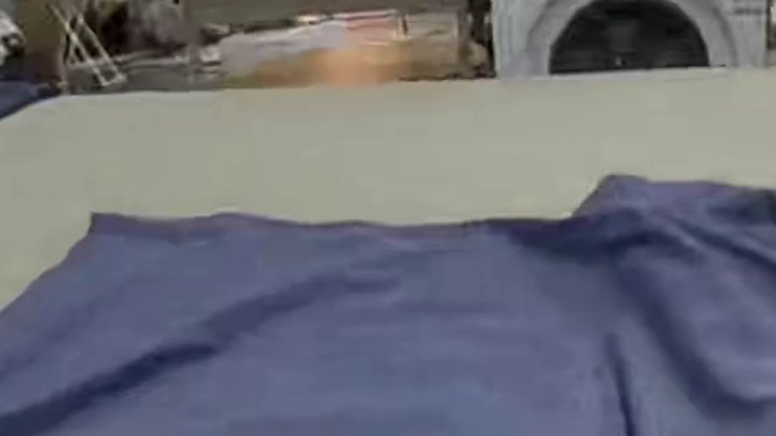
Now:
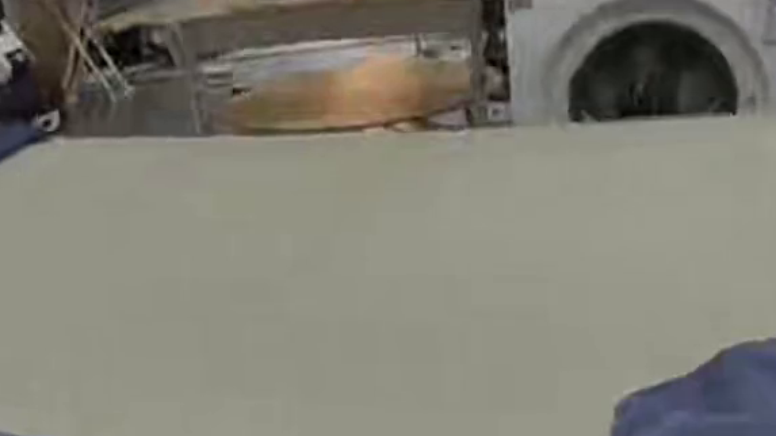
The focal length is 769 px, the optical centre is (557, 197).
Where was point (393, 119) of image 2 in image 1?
[380, 81]
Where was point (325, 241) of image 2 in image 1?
[325, 159]
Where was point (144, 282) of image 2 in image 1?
[160, 190]
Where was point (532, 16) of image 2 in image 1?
out of view
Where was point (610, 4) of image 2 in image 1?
out of view
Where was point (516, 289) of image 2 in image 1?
[496, 186]
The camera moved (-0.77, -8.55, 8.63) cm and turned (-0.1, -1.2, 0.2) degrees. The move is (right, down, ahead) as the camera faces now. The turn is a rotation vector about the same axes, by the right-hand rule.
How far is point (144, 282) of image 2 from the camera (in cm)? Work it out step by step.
Same point in image 1: (160, 190)
Lens distortion: too large to triangulate
Estimated depth ≈ 64.9 cm
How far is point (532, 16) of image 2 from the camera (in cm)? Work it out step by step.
Same point in image 1: out of view, so can't triangulate
Estimated depth ≈ 148.9 cm
